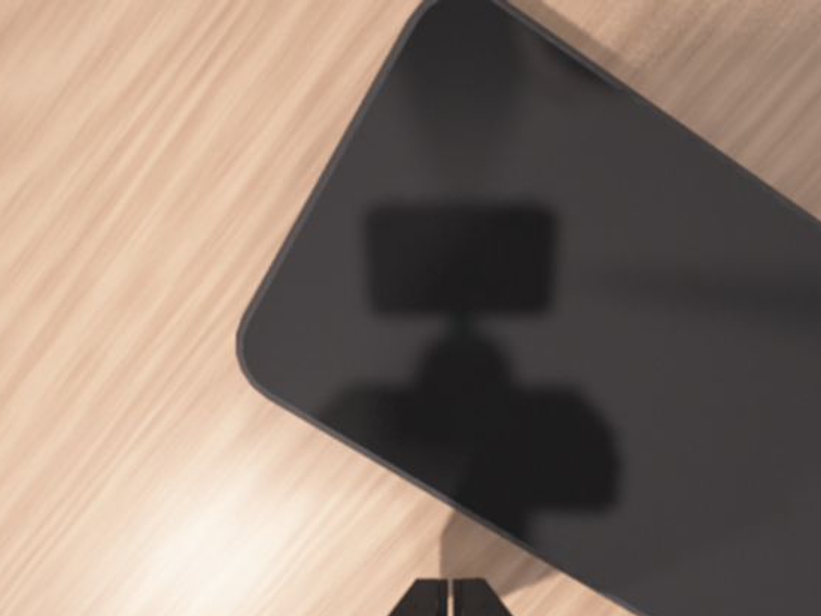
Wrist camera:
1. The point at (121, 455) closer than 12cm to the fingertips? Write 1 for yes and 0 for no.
1
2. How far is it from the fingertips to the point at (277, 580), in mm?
36mm
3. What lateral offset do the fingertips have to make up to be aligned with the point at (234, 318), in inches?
1.6in left
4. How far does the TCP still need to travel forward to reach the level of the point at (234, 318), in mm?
8mm
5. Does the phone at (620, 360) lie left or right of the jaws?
right
